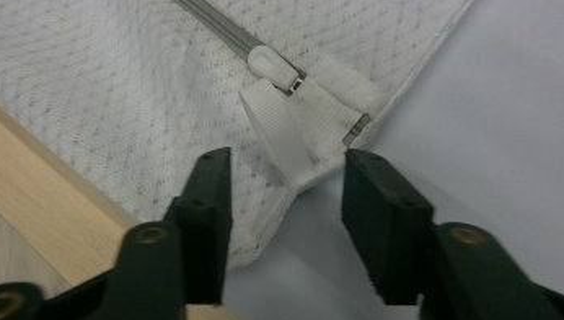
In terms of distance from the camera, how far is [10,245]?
0.630ft

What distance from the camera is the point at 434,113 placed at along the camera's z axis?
145 millimetres

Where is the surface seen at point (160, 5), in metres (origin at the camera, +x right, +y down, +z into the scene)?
(-0.058, -0.073, 0.164)

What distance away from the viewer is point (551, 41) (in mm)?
145

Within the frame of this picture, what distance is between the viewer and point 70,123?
0.521 feet

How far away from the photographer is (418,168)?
0.143 m

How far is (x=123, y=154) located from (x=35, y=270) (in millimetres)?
89

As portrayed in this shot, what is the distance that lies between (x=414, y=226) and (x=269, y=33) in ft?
0.369

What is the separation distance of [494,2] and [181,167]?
14.7cm

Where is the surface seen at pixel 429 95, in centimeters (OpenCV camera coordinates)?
(5.9, -2.6, 14.6)

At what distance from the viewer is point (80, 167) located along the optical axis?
15.5 cm

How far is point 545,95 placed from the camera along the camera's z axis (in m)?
0.143

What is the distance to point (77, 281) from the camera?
148 mm

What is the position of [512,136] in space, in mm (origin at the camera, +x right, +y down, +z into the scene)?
(89, -9, 142)

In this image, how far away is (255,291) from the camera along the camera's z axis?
0.464 ft

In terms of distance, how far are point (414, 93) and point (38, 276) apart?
207mm

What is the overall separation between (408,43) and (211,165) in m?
0.103

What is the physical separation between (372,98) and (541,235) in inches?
3.15
